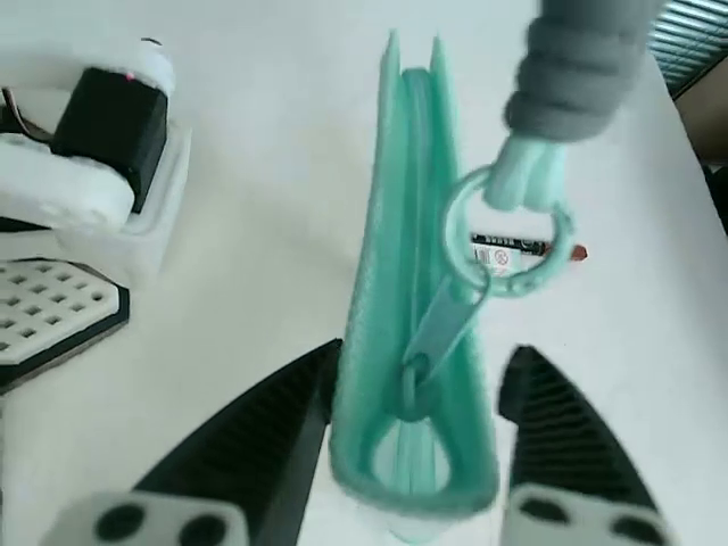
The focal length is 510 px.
Is the spot at (629, 419) farther from the camera than the spot at (328, 488), or is it the other way around? Format: JSON -> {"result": "spot at (629, 419)"}
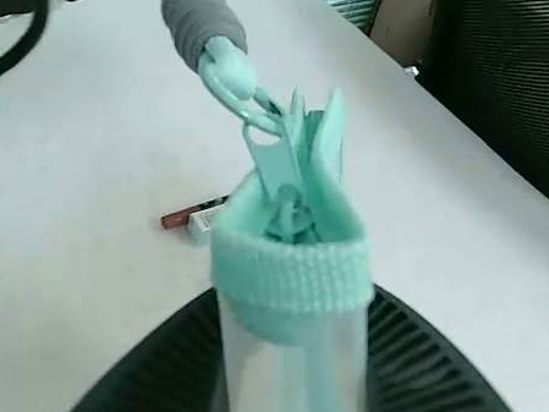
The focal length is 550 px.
Is the spot at (252, 336) farther from the camera than the spot at (71, 265), or is it the other way around? Format: JSON -> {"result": "spot at (71, 265)"}
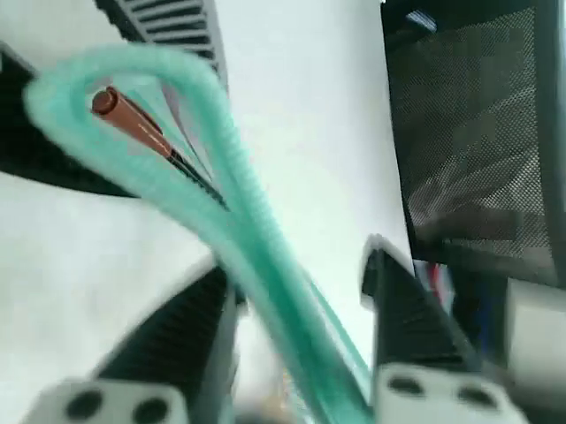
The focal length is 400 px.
Is the spot at (469, 352) farther from the camera than the spot at (356, 89), or is it the other way around? Format: JSON -> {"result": "spot at (356, 89)"}
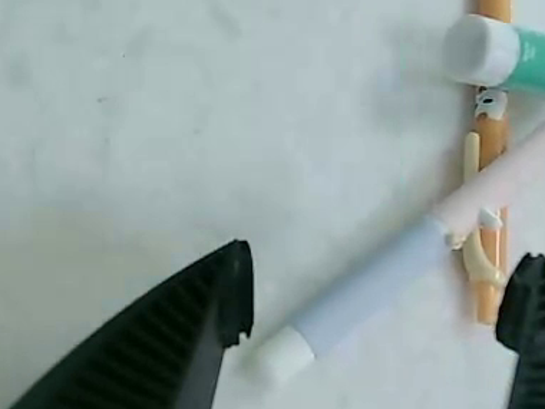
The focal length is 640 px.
Is the spot at (311, 58) farther from the camera than the spot at (185, 370), or is it the other way around? Format: JSON -> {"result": "spot at (311, 58)"}
